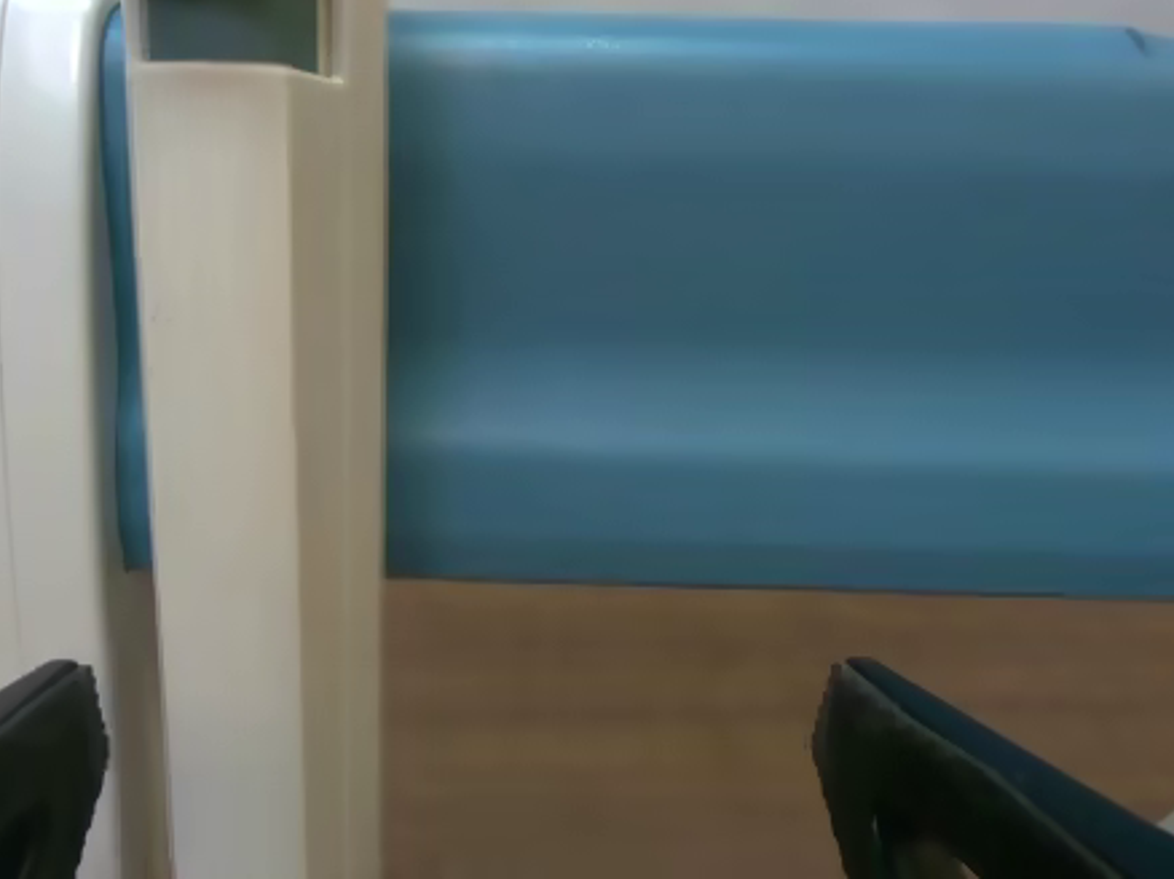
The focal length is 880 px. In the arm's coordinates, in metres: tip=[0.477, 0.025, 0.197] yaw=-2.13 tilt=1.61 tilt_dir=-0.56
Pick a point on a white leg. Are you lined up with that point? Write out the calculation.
White leg: pixel (9, 317)
Going straight down, the gripper lands: below the image
Gap right in the image ~ -0.057 m
Gap up in the image ~ 0.025 m
Image right, in the arm's axes = (cos(yaw), sin(yaw)) = (cos(-2.13), sin(-2.13)) = (-0.531, -0.848)
Image up, in the arm's axes = (-sin(yaw), cos(yaw)) = (0.848, -0.531)
Move = gap right * image right + gap up * image up = -0.057 * (-0.531, -0.848) + 0.025 * (0.848, -0.531) = (0.051, 0.035) m
New position = tip + move = (0.477, 0.025) + (0.051, 0.035) = (0.528, 0.060) m
Length of the move = sqrt(0.051**2 + 0.035**2) = 0.062 m
Lined up (within 0.02 m)? 0.062 >= 0.02, so no
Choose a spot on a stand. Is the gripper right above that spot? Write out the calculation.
Stand: pixel (810, 290)
Going straight down, the gripper lands: below the image
Gap right in the image ~ 0.044 m
Gap up in the image ~ 0.033 m
Image right, in the arm's axes = (cos(yaw), sin(yaw)) = (cos(-2.13), sin(-2.13)) = (-0.531, -0.848)
Image up, in the arm's axes = (-sin(yaw), cos(yaw)) = (0.848, -0.531)
Move = gap right * image right + gap up * image up = 0.044 * (-0.531, -0.848) + 0.033 * (0.848, -0.531) = (0.005, -0.055) m
New position = tip + move = (0.477, 0.025) + (0.005, -0.055) = (0.482, -0.030) m
Length of the move = sqrt(0.005**2 + (-0.055)**2) = 0.055 m
Lined up (within 0.02 m)? 0.055 >= 0.02, so no
